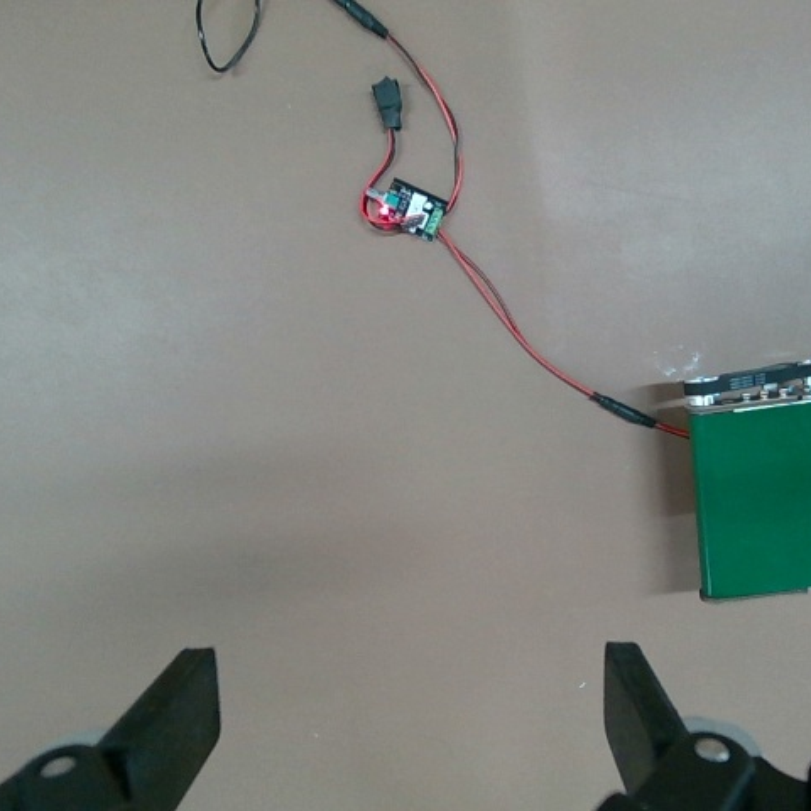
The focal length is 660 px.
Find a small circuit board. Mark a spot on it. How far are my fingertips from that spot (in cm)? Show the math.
Where the fingertips would meet: at (415, 660), depth ≈ 16.4 cm
Small circuit board: at (419, 212), depth ≈ 53.0 cm
Ahead = object depth − fingertip depth = 53.0 − 16.4 = 36.6 cm
Right of the fingertips ≈ -1.9 cm
Down from the fingertips ≈ -22.5 cm
Distance = √(ahead² + right² + down²) = √(36.6² + (-1.9)² + (-22.5)²) = 43.0 cm
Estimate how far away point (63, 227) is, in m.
0.542
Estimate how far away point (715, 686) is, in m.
0.597
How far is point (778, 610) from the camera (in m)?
0.587
